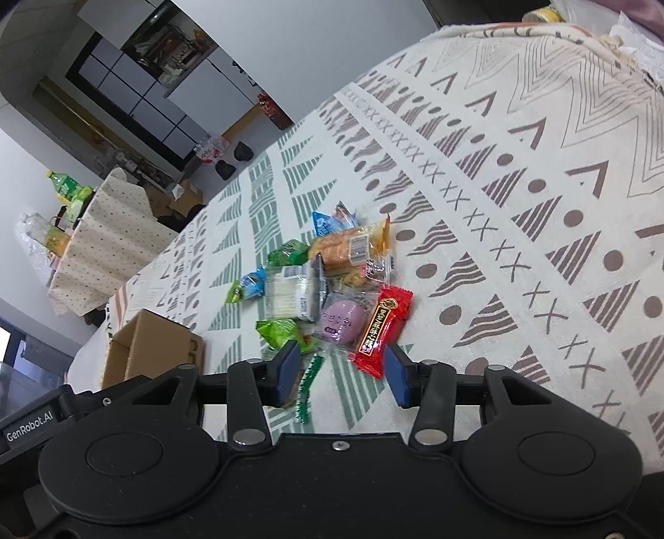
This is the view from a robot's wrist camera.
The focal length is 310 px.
- what depth is the red bar at pixel x=382, y=328 at
Answer in m. Just the number.
= 0.219
- what depth is the spot at x=465, y=414 at
Answer in m. Just the number.
= 0.157
- what depth is the spot at x=174, y=299 at
Answer in m. Just the number.
= 0.522
